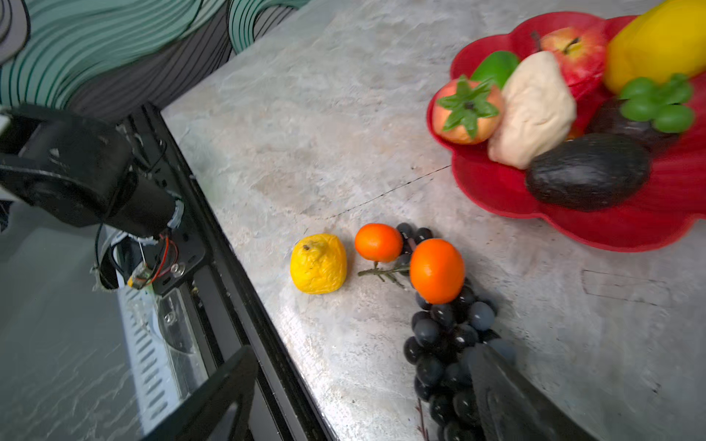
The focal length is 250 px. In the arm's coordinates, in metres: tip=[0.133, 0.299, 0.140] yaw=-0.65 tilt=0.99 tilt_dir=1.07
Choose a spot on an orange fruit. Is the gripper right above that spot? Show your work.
Orange fruit: at (437, 268)
Spot straight below the gripper: (396, 361)
Gap right in the picture ≈ 0.037 m
Gap up in the picture ≈ 0.050 m
Picture right, in the arm's axes = (cos(yaw), sin(yaw)) = (cos(-0.65), sin(-0.65)) = (0.796, -0.605)
Picture up, in the arm's axes = (-sin(yaw), cos(yaw)) = (0.605, 0.796)
Move = gap right * picture right + gap up * picture up = 0.037 * (0.796, -0.605) + 0.050 * (0.605, 0.796) = (0.060, 0.017) m
New position = tip + move = (0.133, 0.299) + (0.060, 0.017) = (0.193, 0.316) m
Length of the move = sqrt(0.060^2 + 0.017^2) = 0.062 m
Lined up (within 0.02 m)? 0.062 >= 0.02, so no
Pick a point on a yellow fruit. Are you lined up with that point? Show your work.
Yellow fruit: at (317, 267)
Spot straight below the gripper: (396, 361)
Gap right in the picture ≈ -0.058 m
Gap up in the picture ≈ 0.066 m
Picture right, in the arm's axes = (cos(yaw), sin(yaw)) = (cos(-0.65), sin(-0.65)) = (0.796, -0.605)
Picture up, in the arm's axes = (-sin(yaw), cos(yaw)) = (0.605, 0.796)
Move = gap right * picture right + gap up * picture up = -0.058 * (0.796, -0.605) + 0.066 * (0.605, 0.796) = (-0.006, 0.088) m
New position = tip + move = (0.133, 0.299) + (-0.006, 0.088) = (0.127, 0.387) m
Length of the move = sqrt((-0.006)^2 + 0.088^2) = 0.088 m
Lined up (within 0.02 m)? 0.088 >= 0.02, so no
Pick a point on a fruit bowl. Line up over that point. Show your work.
Fruit bowl: at (648, 222)
Spot straight below the gripper: (396, 361)
Gap right in the picture ≈ 0.189 m
Gap up in the picture ≈ 0.080 m
Picture right, in the arm's axes = (cos(yaw), sin(yaw)) = (cos(-0.65), sin(-0.65)) = (0.796, -0.605)
Picture up, in the arm's axes = (-sin(yaw), cos(yaw)) = (0.605, 0.796)
Move = gap right * picture right + gap up * picture up = 0.189 * (0.796, -0.605) + 0.080 * (0.605, 0.796) = (0.199, -0.051) m
New position = tip + move = (0.133, 0.299) + (0.199, -0.051) = (0.332, 0.248) m
Length of the move = sqrt(0.199^2 + (-0.051)^2) = 0.205 m
Already lined up (within 0.02 m)? 0.205 >= 0.02, so no
